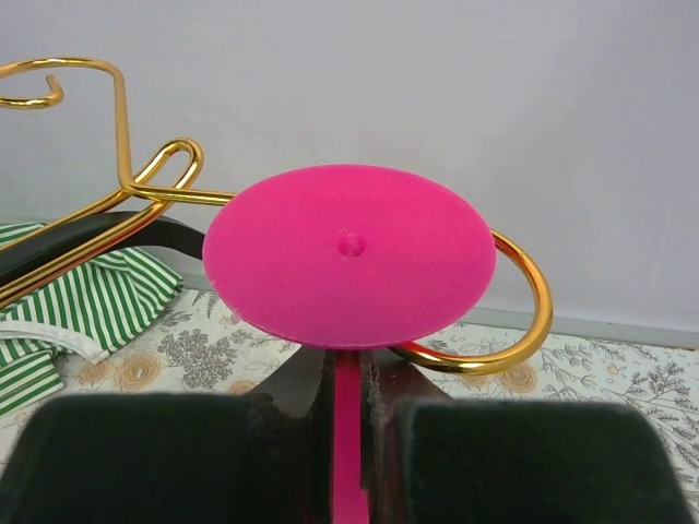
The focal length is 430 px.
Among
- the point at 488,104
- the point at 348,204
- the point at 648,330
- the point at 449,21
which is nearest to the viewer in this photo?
the point at 348,204

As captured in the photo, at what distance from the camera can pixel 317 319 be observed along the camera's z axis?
0.304 ft

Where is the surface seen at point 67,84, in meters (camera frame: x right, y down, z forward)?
(-0.244, -0.155, 0.360)

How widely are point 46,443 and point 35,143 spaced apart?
19.31 inches

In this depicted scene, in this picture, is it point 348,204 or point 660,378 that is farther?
point 660,378

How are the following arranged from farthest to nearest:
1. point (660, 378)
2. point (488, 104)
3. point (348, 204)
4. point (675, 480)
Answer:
point (660, 378)
point (488, 104)
point (348, 204)
point (675, 480)

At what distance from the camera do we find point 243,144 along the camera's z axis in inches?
14.82

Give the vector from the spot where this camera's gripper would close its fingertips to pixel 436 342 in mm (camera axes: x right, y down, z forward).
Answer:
(84, 57, 281)

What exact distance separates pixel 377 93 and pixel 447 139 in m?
0.067

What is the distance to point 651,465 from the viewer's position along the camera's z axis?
31 mm

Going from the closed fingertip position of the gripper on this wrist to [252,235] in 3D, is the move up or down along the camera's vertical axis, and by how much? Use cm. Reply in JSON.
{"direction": "up", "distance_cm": 2.7}

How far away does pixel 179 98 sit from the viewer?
1.163 ft

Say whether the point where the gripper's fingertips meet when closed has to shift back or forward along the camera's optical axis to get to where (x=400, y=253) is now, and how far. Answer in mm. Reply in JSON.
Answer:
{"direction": "back", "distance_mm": 41}

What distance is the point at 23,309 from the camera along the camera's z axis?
41.5cm

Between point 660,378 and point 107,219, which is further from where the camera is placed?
point 660,378

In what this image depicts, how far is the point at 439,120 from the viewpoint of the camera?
1.100 feet

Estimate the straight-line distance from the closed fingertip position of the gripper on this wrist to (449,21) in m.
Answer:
0.239

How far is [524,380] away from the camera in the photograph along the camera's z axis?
1.313 feet

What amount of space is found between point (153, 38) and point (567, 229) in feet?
1.252

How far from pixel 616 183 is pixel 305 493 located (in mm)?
380

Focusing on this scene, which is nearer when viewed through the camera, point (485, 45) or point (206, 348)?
point (485, 45)

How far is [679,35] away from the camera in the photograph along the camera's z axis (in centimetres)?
27.3

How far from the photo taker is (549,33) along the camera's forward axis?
28.2 cm

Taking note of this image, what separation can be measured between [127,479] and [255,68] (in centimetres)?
34.7

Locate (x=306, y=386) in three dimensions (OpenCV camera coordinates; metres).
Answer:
(-0.009, 0.023, 0.083)

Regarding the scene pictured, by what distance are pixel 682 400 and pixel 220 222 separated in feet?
1.490

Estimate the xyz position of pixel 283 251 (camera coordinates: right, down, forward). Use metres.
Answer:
(-0.017, -0.004, 0.107)
